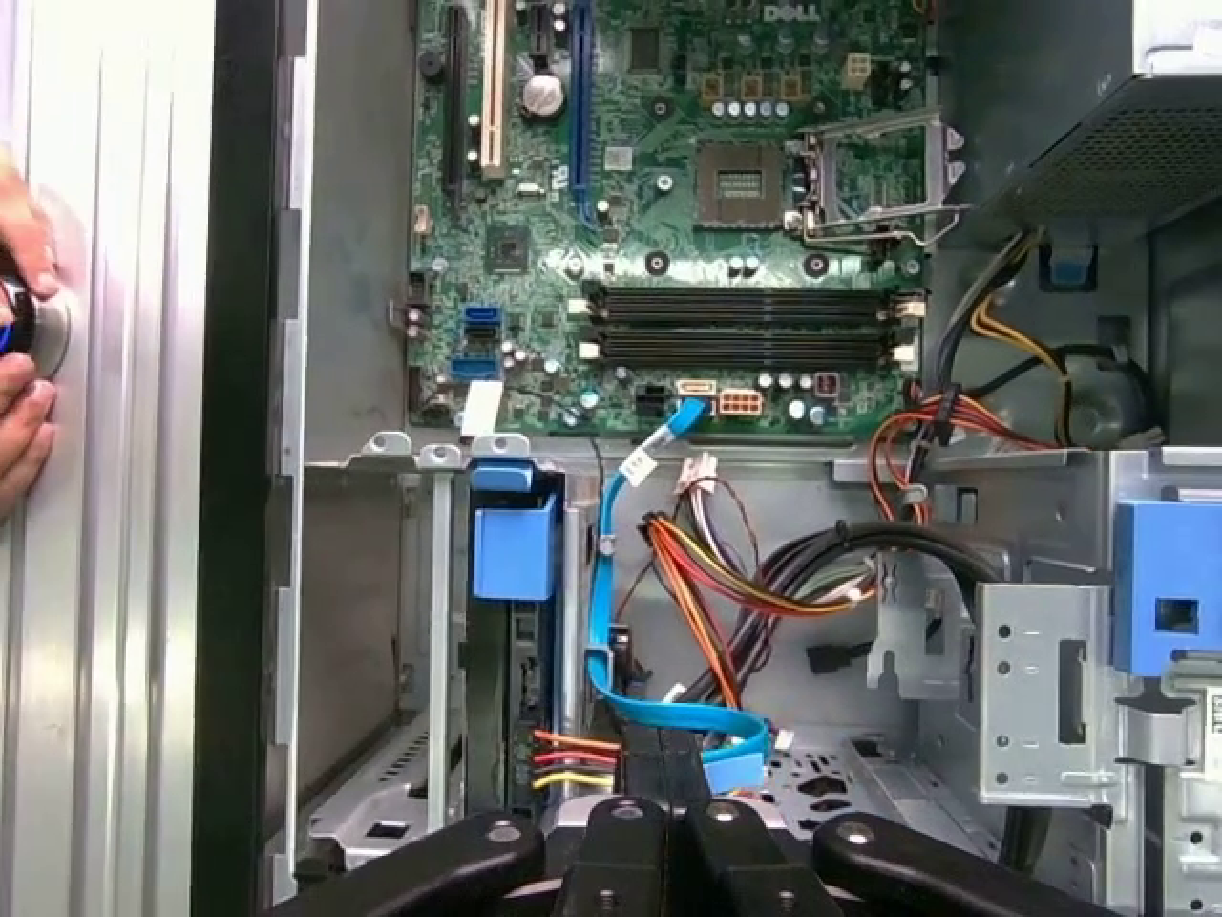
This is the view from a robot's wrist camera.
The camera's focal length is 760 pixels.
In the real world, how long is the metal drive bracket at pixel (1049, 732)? ~6 cm.
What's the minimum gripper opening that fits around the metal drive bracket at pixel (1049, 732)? ~4 cm.
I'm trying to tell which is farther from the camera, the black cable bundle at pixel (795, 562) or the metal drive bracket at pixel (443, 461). The black cable bundle.
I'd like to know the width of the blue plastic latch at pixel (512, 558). ~2 cm.
